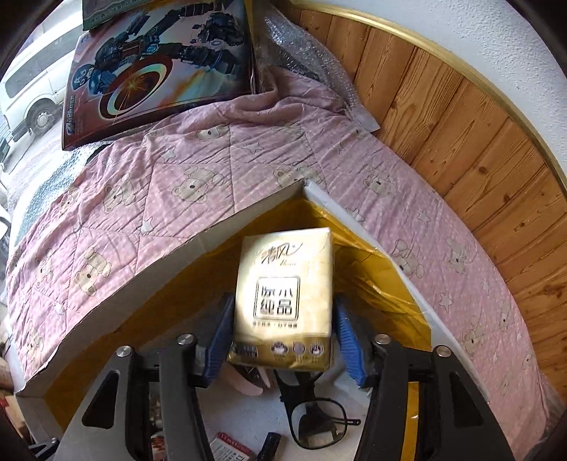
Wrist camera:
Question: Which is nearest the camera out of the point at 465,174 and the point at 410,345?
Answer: The point at 410,345.

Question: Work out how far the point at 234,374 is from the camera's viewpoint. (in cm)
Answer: 15.4 cm.

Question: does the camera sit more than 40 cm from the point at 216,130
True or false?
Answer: False.

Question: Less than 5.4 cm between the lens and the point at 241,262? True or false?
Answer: False.

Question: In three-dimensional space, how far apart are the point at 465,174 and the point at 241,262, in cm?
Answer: 38.4 cm.

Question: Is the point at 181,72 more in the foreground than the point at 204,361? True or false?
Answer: False.

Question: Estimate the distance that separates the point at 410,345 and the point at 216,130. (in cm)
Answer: 37.3 cm.

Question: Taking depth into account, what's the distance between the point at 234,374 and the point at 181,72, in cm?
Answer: 45.2 cm.

